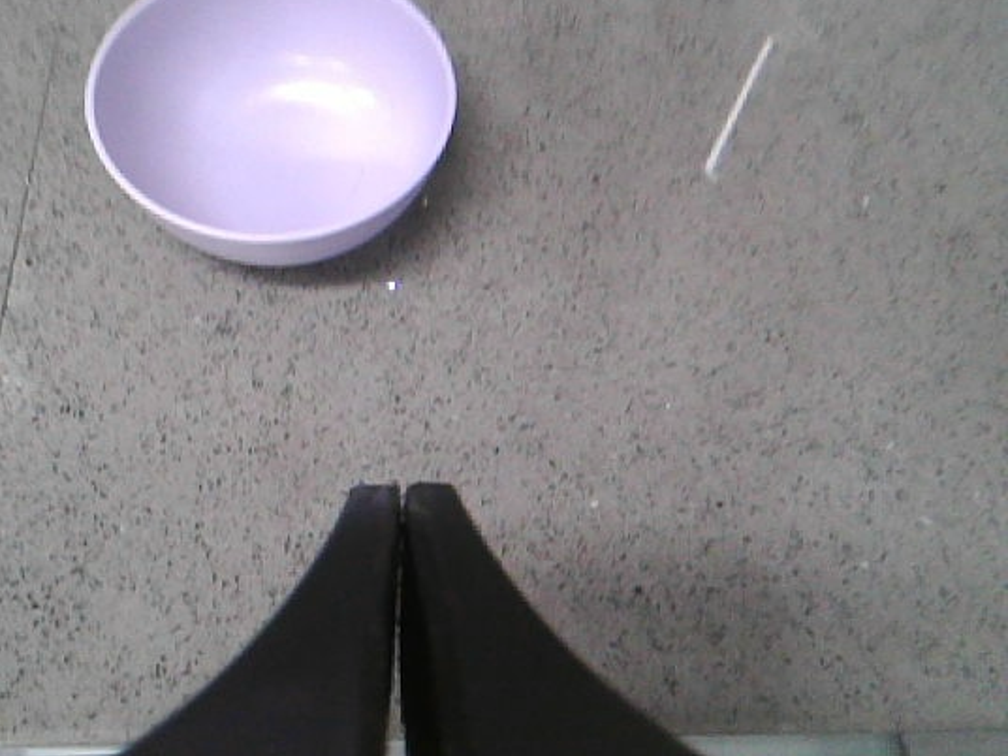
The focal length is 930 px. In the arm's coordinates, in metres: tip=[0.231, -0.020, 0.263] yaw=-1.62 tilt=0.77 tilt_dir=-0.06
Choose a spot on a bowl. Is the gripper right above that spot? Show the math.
Bowl: pixel (271, 108)
Where the gripper would land: (382, 648)
Gap right in the picture ≈ -0.050 m
Gap up in the picture ≈ 0.212 m
Picture right, in the arm's axes = (cos(yaw), sin(yaw)) = (cos(-1.62), sin(-1.62)) = (-0.049, -0.999)
Picture up, in the arm's axes = (-sin(yaw), cos(yaw)) = (0.999, -0.049)
Move = gap right × picture right + gap up × picture up = -0.050 × (-0.049, -0.999) + 0.212 × (0.999, -0.049) = (0.214, 0.040) m
New position = tip + move = (0.231, -0.020) + (0.214, 0.040) = (0.445, 0.020) m
Length of the move = √(0.214² + 0.040²) = 0.218 m
Lined up (within 0.02 m)? 0.218 ≥ 0.02, so no
